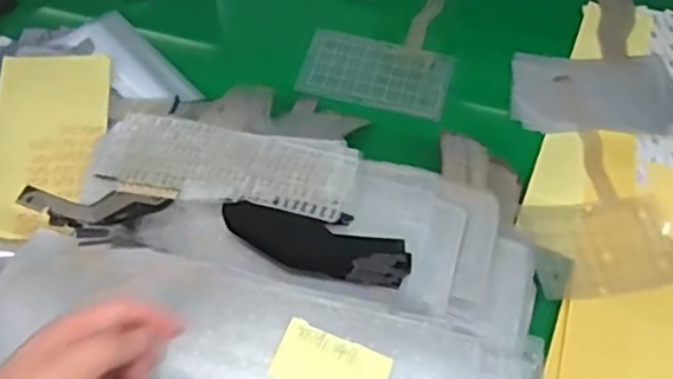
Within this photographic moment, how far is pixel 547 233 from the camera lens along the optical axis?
0.742 m

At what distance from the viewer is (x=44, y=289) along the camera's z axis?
597 mm

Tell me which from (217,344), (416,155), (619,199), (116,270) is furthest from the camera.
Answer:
(416,155)

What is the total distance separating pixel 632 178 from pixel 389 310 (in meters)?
0.384

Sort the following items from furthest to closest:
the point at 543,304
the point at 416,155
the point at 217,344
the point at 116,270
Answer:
the point at 416,155, the point at 543,304, the point at 116,270, the point at 217,344

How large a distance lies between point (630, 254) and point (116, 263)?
52.1 cm

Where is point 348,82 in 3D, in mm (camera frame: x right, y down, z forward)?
(16, -134, 881)

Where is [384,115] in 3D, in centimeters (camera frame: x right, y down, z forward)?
(5.9, -9.0, 86.0)

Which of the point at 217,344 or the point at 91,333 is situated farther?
the point at 217,344

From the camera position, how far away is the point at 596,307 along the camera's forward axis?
2.362 ft

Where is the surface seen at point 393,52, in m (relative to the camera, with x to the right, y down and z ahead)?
(0.075, -0.178, 0.918)

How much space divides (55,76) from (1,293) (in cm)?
32.6

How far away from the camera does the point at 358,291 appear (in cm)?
59.8

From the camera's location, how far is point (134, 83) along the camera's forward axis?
0.877 meters

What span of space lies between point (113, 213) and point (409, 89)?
40.4 cm

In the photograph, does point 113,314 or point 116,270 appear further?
point 116,270

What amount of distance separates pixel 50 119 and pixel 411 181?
0.429m

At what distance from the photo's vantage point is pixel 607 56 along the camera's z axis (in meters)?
0.916

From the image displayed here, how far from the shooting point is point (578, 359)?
0.696 meters

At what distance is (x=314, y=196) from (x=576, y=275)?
0.978 feet

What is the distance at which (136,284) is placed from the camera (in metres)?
0.593

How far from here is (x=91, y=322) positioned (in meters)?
0.425

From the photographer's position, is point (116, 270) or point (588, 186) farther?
point (588, 186)
